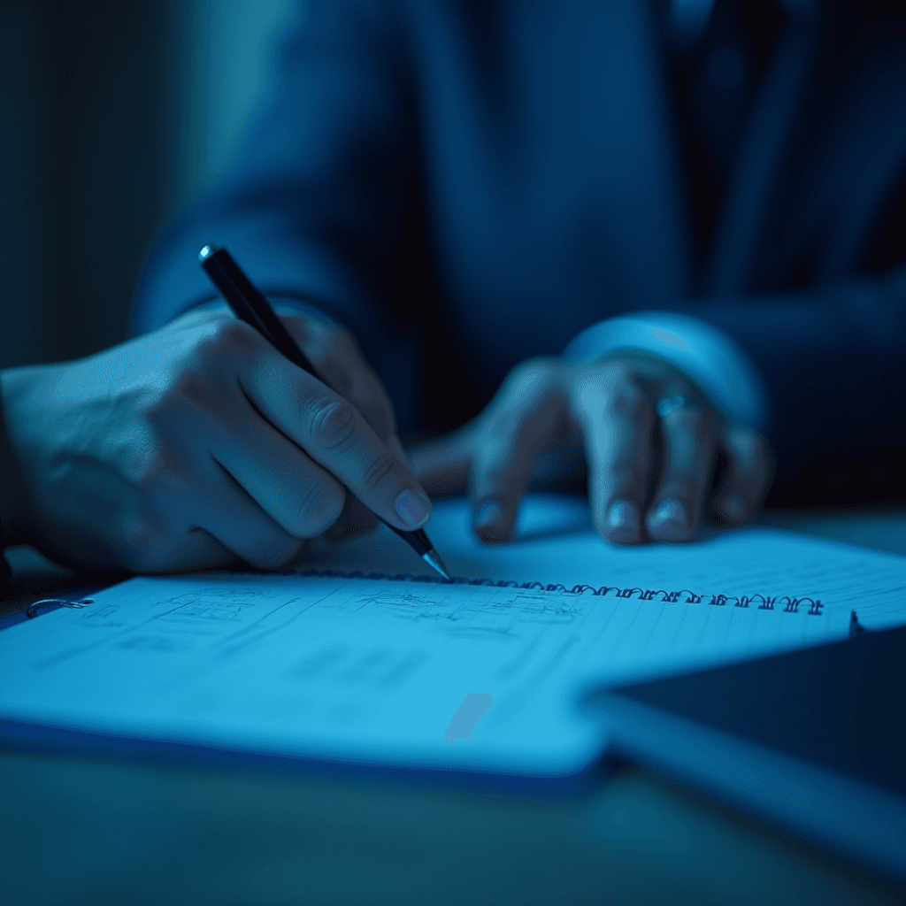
The 3D distance between the black pen at (288, 346) and the cuff at (687, 357) comes to 21.6 cm.
Between the black pen at (288, 346) and the cuff at (687, 357), the one more in the foreground is the black pen.
